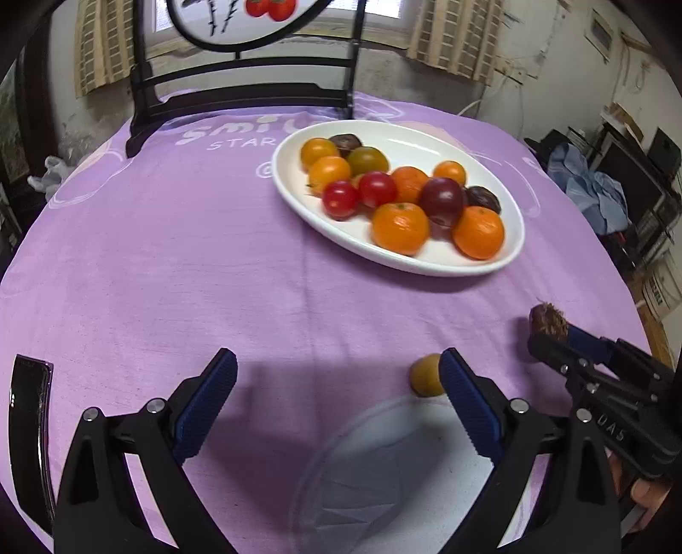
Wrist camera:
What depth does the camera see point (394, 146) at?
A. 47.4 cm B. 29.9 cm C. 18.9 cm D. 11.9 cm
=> B.
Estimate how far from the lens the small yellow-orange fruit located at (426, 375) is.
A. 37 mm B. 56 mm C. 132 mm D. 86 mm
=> C.
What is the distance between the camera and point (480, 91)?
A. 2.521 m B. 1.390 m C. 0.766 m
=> C.
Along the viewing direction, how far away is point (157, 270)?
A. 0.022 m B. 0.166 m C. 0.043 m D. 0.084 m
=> B.
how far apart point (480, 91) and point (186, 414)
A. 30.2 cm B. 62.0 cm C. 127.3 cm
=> C.
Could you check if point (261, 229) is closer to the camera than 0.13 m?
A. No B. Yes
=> A.
